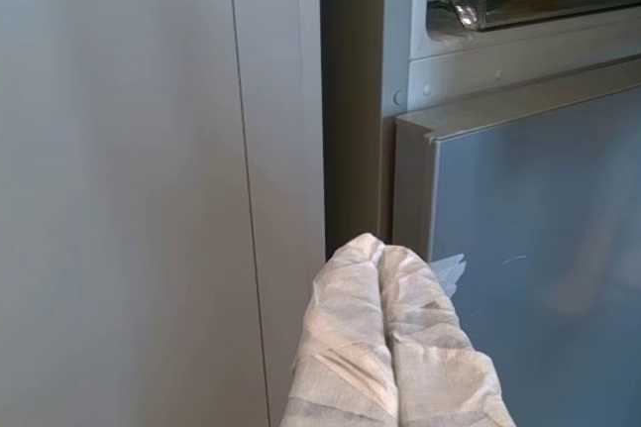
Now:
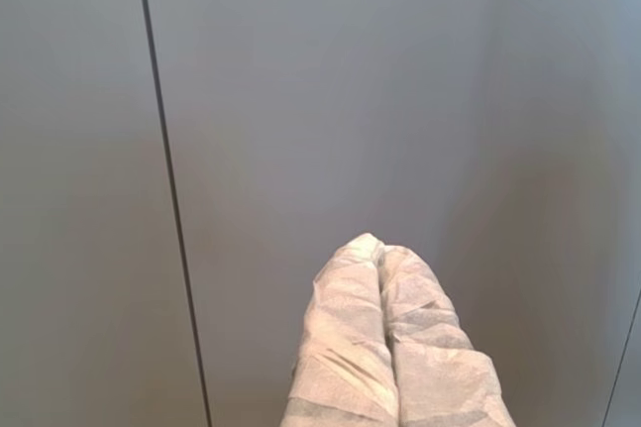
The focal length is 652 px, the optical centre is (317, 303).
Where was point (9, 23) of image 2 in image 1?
out of view
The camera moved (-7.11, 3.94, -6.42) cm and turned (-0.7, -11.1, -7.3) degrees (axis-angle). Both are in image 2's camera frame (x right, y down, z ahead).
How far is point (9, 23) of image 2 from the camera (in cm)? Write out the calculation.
In image 1: out of view, so can't triangulate
Depth by eye ≈ 47.4 cm
